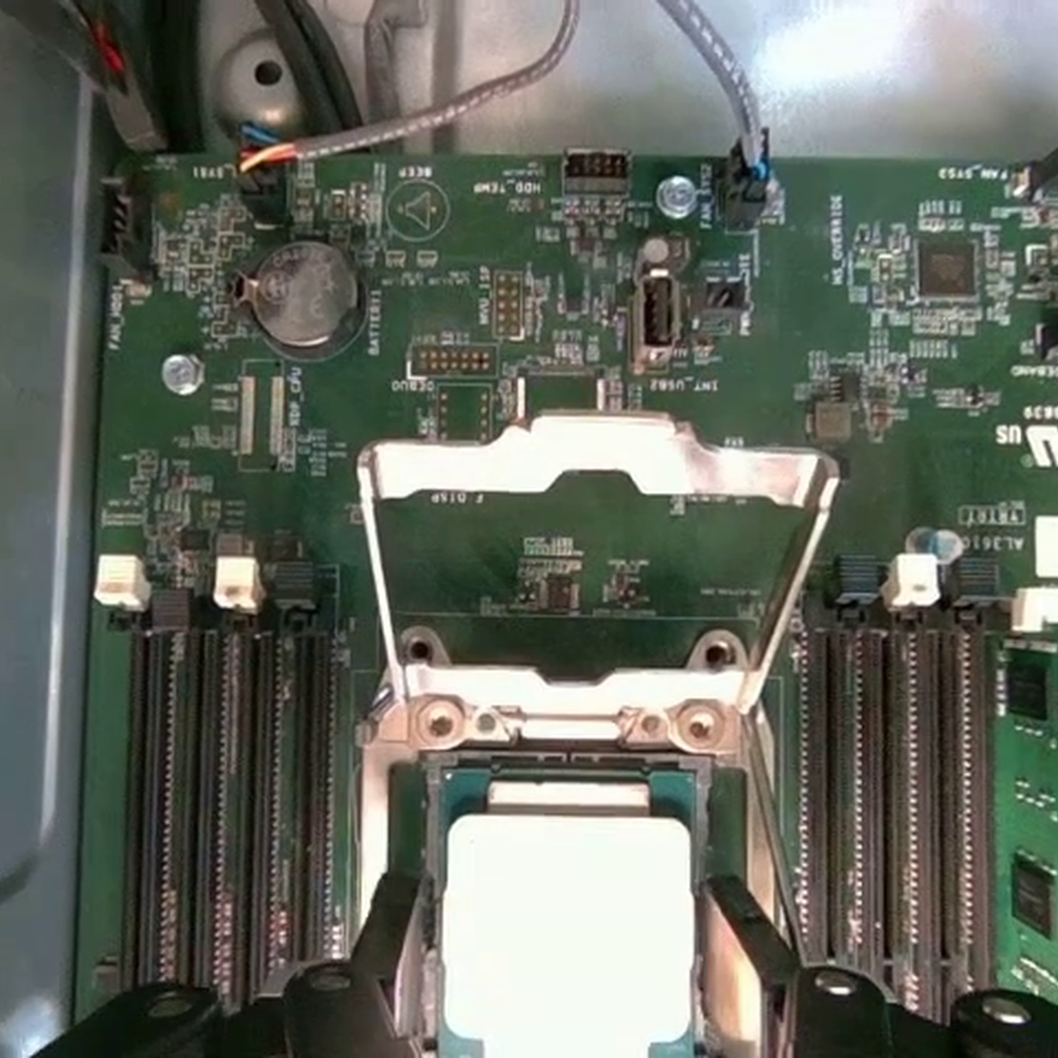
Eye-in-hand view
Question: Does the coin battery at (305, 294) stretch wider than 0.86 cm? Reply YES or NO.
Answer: YES

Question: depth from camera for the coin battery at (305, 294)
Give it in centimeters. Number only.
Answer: 16.2

